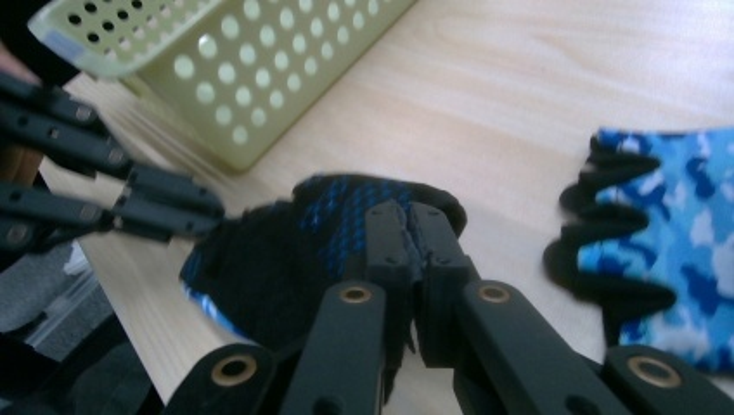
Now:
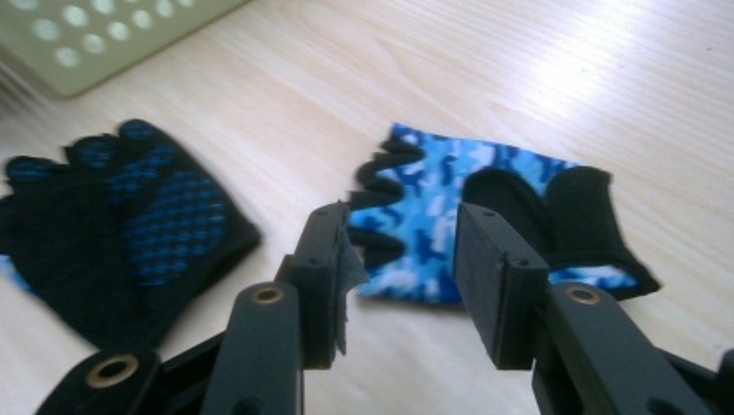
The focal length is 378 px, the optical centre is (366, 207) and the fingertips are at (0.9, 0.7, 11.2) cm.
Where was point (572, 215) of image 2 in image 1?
out of view
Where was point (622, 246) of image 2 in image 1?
out of view
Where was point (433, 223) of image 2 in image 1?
[708, 255]
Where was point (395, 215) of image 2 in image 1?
[644, 249]
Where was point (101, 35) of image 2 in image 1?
[263, 105]
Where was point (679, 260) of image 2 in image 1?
out of view
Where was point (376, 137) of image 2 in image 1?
[572, 150]
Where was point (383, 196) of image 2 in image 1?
[614, 225]
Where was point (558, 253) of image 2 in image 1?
out of view
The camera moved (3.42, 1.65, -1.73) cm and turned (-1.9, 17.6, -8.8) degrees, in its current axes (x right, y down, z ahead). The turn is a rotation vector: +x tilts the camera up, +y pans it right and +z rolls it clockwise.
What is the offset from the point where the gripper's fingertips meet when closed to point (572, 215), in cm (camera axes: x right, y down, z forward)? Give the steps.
In image 1: out of view, so can't triangulate
Depth: about 15.9 cm
Right of the camera = (x - centre x) * depth / focal length = (572 - 366) * 15.9 / 378 = 8.7 cm
Down from the camera = (y - centre y) * depth / focal length = (215 - 207) * 15.9 / 378 = 0.3 cm
From the fingertips = (right, down, depth) - fingertips = (8.7, 0.3, 15.9) - (0.9, 0.7, 11.2) = (7.8, -0.4, 4.7) cm
Would the fingertips close on that exact spot? no
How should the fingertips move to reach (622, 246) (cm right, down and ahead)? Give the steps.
In image 1: out of view, so can't triangulate
Depth: about 14.8 cm
Right of the camera = (x - centre x) * depth / focal length = (622 - 366) * 14.8 / 378 = 10.0 cm
Down from the camera = (y - centre y) * depth / focal length = (246 - 207) * 14.8 / 378 = 1.5 cm
From the fingertips = (right, down, depth) - fingertips = (10.0, 1.5, 14.8) - (0.9, 0.7, 11.2) = (9.1, 0.8, 3.6) cm
Would the fingertips close on that exact spot? no
